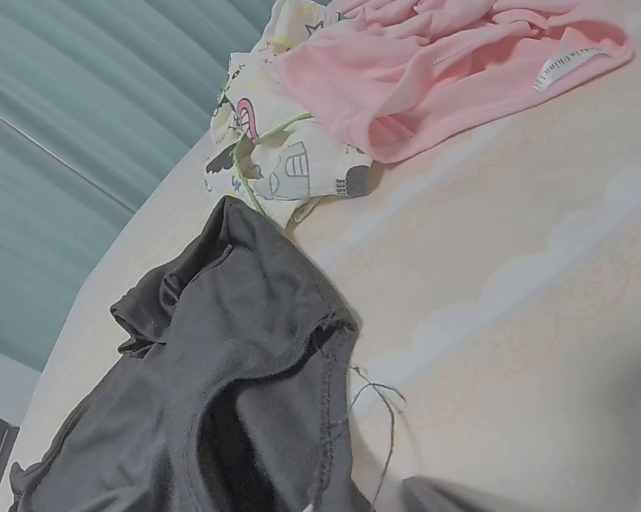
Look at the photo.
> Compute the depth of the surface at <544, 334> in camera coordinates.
about 3.4 inches
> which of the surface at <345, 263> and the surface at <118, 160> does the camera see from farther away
the surface at <118, 160>
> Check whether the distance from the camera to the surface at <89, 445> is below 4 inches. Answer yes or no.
no
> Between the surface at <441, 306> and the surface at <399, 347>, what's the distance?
about 0.8 inches
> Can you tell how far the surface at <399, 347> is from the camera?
about 4.4 inches
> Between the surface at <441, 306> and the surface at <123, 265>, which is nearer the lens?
the surface at <441, 306>
